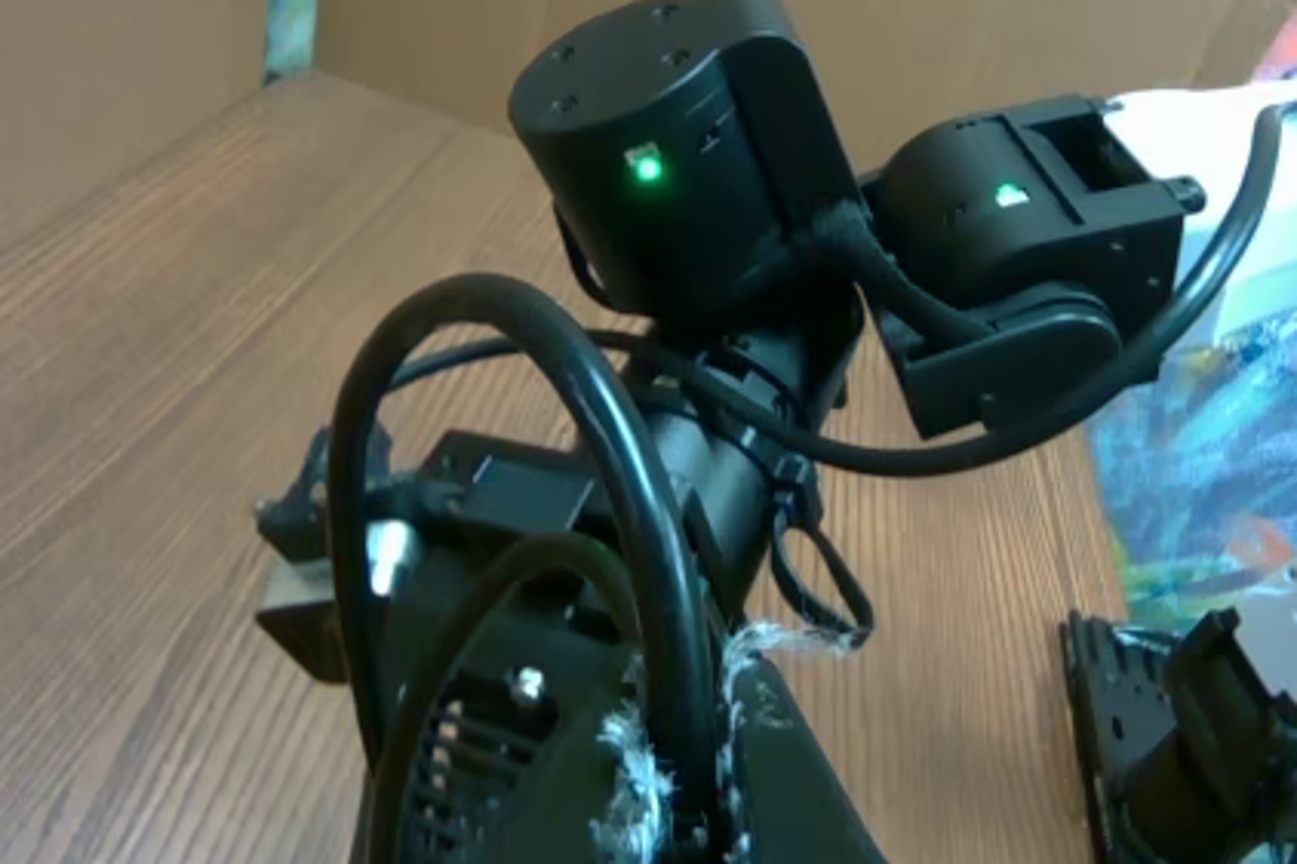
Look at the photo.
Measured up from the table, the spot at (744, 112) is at 371mm.
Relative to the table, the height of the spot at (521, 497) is 304mm.
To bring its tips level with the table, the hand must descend 377mm.
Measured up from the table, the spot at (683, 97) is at 374mm.
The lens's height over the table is 457mm.
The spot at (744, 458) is 301mm above the table.
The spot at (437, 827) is 252mm above the table.
